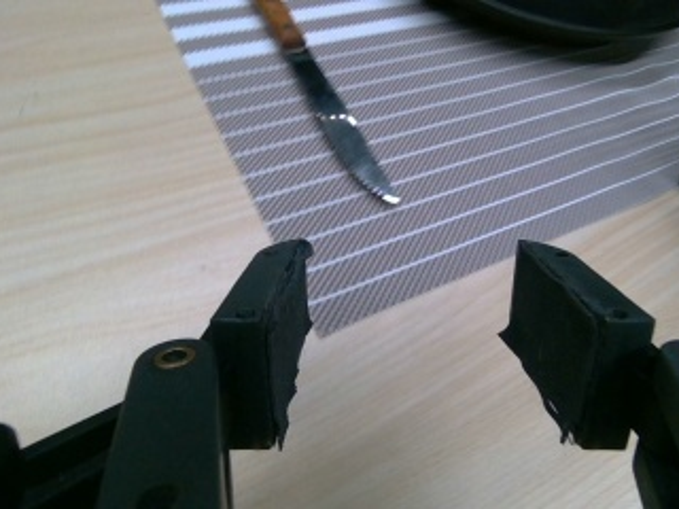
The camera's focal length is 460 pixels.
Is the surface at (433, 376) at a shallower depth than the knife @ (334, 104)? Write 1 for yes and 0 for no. 1
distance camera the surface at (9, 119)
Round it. Roughly 20 centimetres.
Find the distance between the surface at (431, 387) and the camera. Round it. Roughly 15 centimetres.
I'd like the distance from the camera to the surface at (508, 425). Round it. Roughly 14 centimetres.
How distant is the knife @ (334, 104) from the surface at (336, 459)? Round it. Roughly 15 centimetres.
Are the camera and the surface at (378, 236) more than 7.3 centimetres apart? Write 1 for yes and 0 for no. 1
